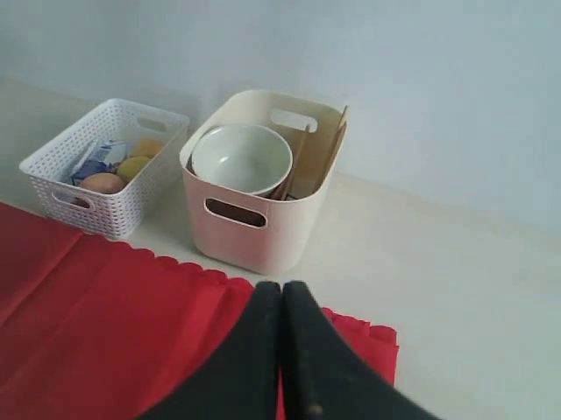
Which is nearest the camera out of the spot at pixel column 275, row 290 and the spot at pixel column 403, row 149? The spot at pixel column 275, row 290.
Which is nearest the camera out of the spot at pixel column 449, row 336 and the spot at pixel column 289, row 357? The spot at pixel column 289, row 357.
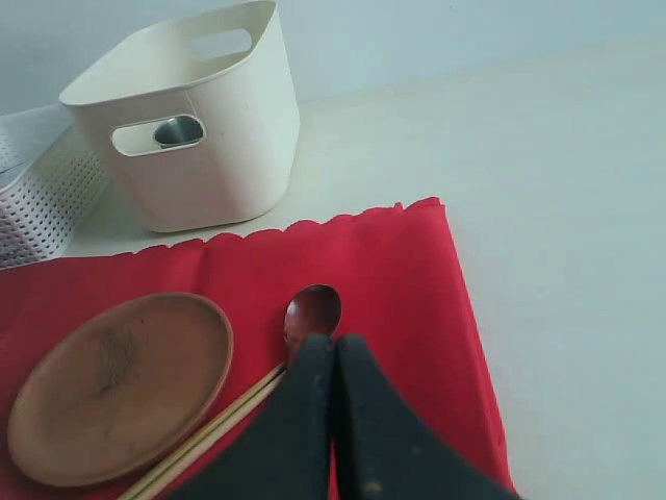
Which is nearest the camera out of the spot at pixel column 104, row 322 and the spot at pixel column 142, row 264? The spot at pixel column 104, row 322.
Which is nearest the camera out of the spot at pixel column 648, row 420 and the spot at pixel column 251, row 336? The spot at pixel column 648, row 420.
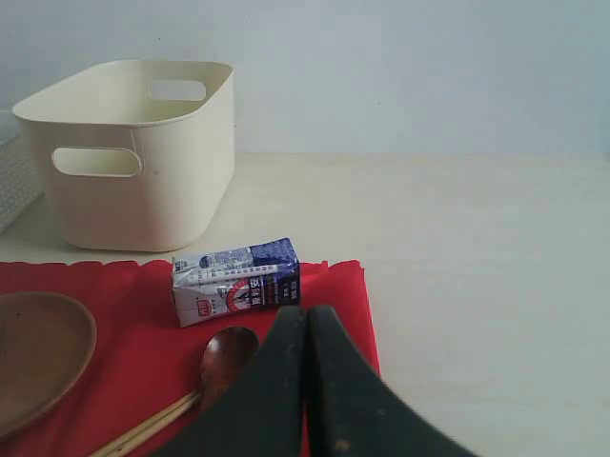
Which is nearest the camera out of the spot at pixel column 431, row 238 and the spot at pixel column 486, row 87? The spot at pixel column 431, row 238.
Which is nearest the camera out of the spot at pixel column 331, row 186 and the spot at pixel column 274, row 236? The spot at pixel column 274, row 236.
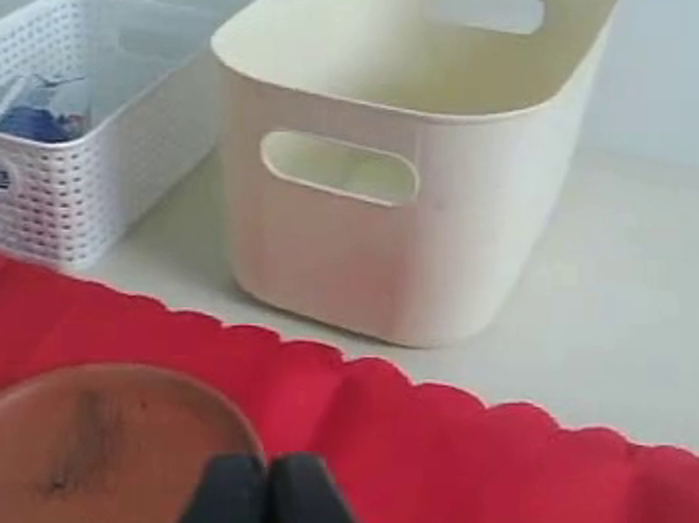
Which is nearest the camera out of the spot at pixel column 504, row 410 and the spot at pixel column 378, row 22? The spot at pixel column 504, row 410.
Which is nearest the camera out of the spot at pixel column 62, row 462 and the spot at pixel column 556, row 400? The spot at pixel column 62, row 462.
